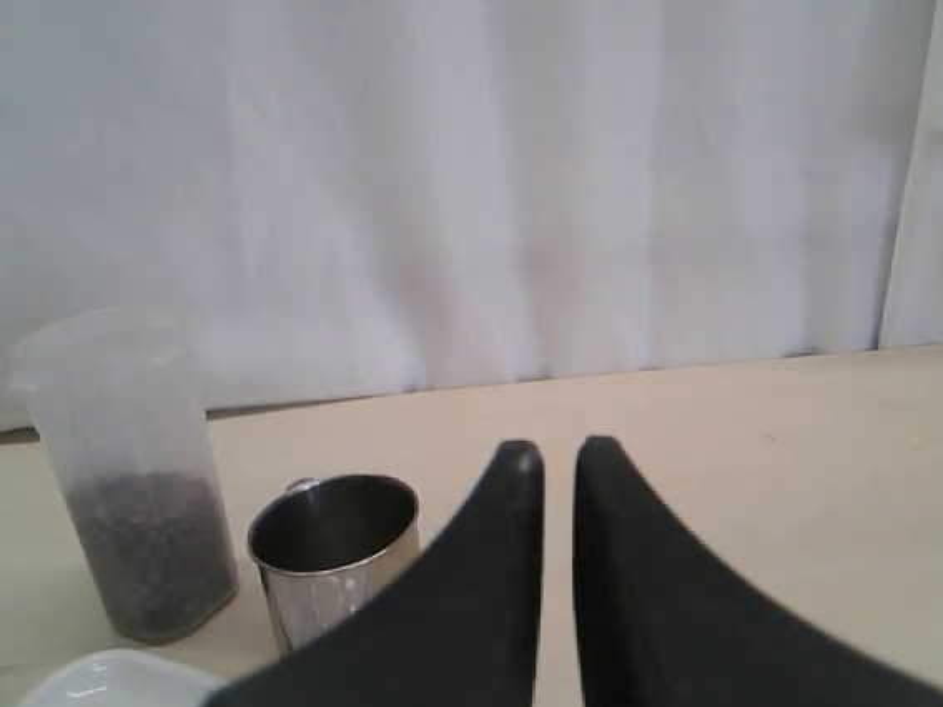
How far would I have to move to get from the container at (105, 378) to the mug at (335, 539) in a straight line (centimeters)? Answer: about 14.3 cm
